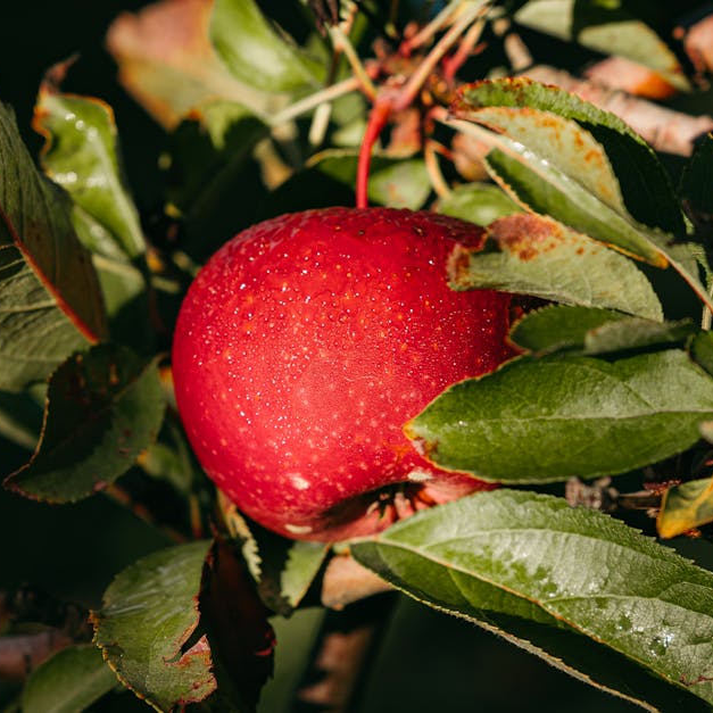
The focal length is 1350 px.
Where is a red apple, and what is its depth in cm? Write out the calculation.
Position in the image: (331, 366)
Opposite edges: (249, 514), (413, 213)
Size in the image = sqrt((413 - 249)**2 + (514 - 213)**2) = 343 px
True size ~ 7.0 cm
Distance from the camera = focal length * true size / size in the image = 1350 * 7.0 / 343 = 27.6 cm
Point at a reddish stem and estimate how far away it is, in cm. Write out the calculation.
Position in the image: (367, 144)
Opposite edges: (354, 206), (384, 92)
Size in the image = sqrt((384 - 354)**2 + (206 - 92)**2) = 118 px
True size ~ 2.8 cm
Distance from the camera = focal length * true size / size in the image = 1350 * 2.8 / 118 = 32.0 cm
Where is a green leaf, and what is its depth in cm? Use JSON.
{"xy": [572, 415], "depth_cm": 24.7}
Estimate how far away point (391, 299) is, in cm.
27.5
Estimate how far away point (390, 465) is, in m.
0.277
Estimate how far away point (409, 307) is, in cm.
27.4
